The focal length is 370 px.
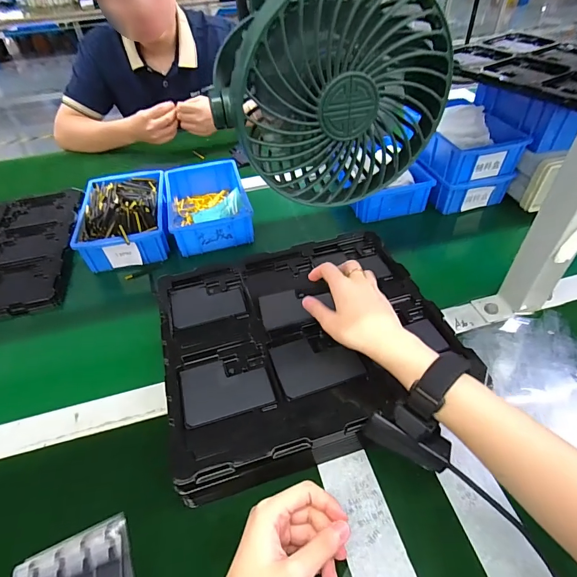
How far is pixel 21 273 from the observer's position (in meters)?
0.594

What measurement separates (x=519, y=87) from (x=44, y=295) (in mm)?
773

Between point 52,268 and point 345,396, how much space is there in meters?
0.498

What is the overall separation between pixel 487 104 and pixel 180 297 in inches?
25.87

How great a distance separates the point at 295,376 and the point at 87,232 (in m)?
0.407

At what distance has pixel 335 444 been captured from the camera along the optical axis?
1.285 feet

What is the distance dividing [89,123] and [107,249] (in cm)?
52.6

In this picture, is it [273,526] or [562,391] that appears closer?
[273,526]

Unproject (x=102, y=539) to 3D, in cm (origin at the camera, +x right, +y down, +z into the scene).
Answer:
(-16.9, 22.7, 33.8)

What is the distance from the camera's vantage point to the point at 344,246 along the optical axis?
0.551m

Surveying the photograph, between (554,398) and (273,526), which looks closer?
(273,526)

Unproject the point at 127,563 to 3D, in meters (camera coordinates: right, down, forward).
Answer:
(-0.140, 0.240, 0.325)

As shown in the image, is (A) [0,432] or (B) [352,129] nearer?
(B) [352,129]

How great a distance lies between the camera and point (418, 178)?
2.179 ft

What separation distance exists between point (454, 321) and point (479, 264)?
0.965 feet

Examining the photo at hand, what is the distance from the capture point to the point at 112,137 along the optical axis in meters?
0.951

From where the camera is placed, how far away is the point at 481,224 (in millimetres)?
716

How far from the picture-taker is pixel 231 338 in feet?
1.438

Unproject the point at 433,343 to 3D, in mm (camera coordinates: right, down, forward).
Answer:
(164, 63, 424)

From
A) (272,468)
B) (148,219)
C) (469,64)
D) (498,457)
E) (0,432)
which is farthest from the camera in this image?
(469,64)

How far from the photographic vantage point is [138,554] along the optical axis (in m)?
0.329

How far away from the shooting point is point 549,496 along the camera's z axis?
25.8 cm

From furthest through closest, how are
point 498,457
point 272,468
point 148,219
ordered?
1. point 148,219
2. point 272,468
3. point 498,457
